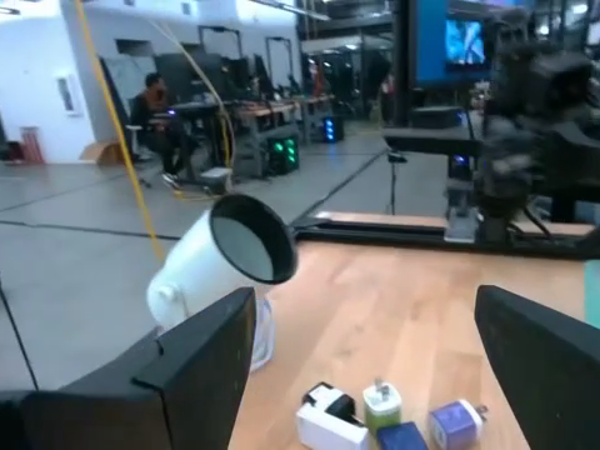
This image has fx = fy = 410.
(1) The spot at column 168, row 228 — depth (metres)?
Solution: ~3.66 metres
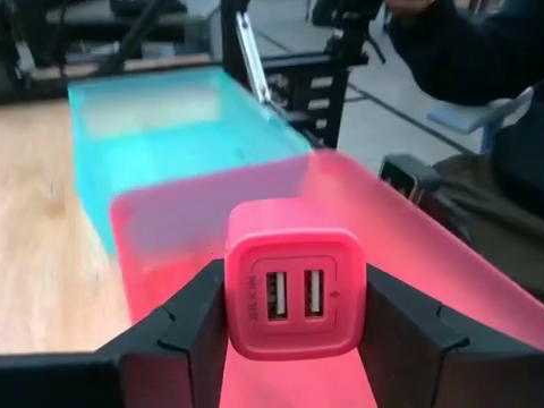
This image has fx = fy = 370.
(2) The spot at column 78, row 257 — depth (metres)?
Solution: ~0.28 metres
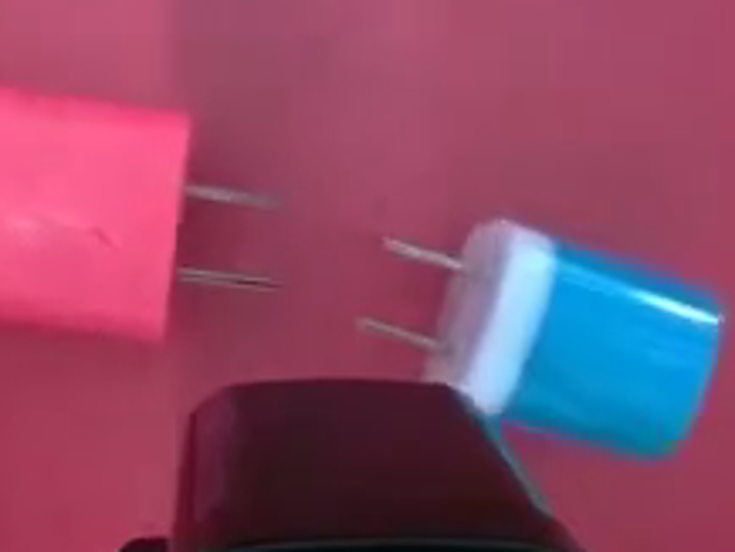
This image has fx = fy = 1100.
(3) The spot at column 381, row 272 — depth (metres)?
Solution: ~0.19 metres
